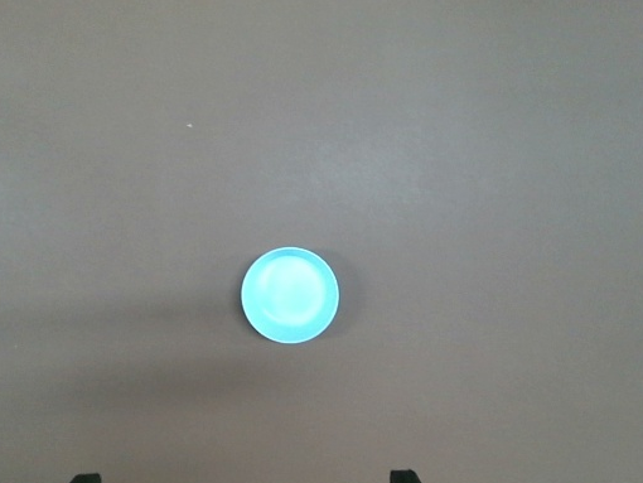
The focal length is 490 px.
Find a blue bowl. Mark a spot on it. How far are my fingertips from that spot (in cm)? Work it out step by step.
Where the fingertips would meet: at (247, 479), depth ≈ 16.4 cm
Blue bowl: at (291, 294), depth ≈ 64.1 cm
Ahead = object depth − fingertip depth = 64.1 − 16.4 = 47.7 cm
Right of the fingertips ≈ 2.7 cm
Down from the fingertips ≈ -7.0 cm
Total distance = √(ahead² + right² + down²) = √(47.7² + 2.7² + (-7.0)²) = 48.3 cm
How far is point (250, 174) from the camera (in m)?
0.62
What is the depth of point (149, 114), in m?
0.62
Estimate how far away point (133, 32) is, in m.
0.60
